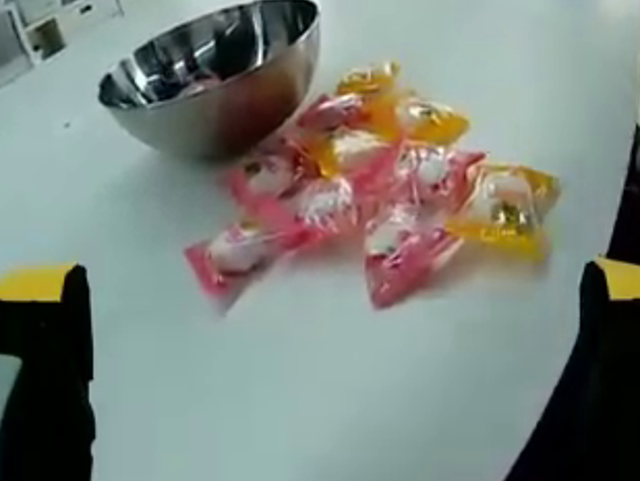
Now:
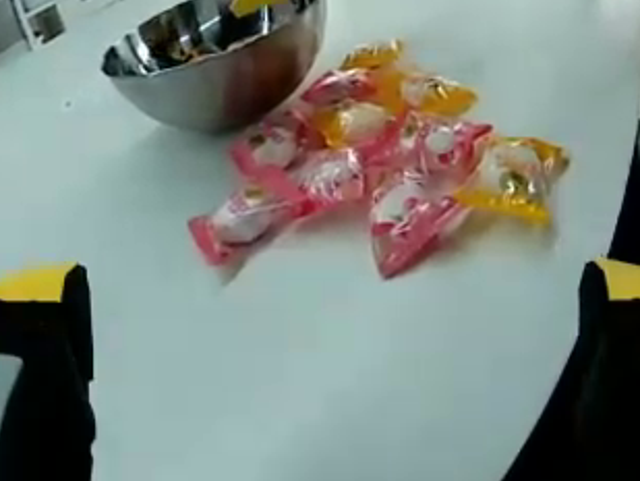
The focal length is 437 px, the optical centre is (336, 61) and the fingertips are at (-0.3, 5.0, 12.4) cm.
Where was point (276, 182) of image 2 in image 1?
[272, 211]
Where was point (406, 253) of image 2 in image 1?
[399, 285]
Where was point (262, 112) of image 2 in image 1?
[257, 140]
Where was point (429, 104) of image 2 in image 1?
[423, 131]
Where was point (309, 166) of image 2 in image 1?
[304, 196]
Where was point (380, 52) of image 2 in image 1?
[373, 76]
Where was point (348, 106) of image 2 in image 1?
[342, 134]
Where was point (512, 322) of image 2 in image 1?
[502, 352]
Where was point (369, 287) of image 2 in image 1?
[363, 319]
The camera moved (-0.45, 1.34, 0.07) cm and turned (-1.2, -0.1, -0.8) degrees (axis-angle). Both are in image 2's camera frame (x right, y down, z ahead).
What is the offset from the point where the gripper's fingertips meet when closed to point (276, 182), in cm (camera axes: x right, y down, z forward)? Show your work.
In image 1: (272, 211)
Lens distortion: too large to triangulate
Depth by eye ~ 25.1 cm
Right of the camera ~ -3.6 cm
Down from the camera ~ 7.2 cm
From the fingertips = (right, down, depth) - fingertips = (-3.6, 7.2, 25.1) - (-0.3, 5.0, 12.4) = (-3.3, 2.2, 12.7) cm
Is that point where the fingertips would close? no
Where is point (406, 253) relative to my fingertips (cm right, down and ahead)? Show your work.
In image 1: (399, 285)
Lens distortion: too large to triangulate
Depth by eye ~ 19.5 cm
Right of the camera ~ 3.4 cm
Down from the camera ~ 9.3 cm
From the fingertips = (right, down, depth) - fingertips = (3.4, 9.3, 19.5) - (-0.3, 5.0, 12.4) = (3.7, 4.3, 7.1) cm
Is that point where the fingertips would close? no
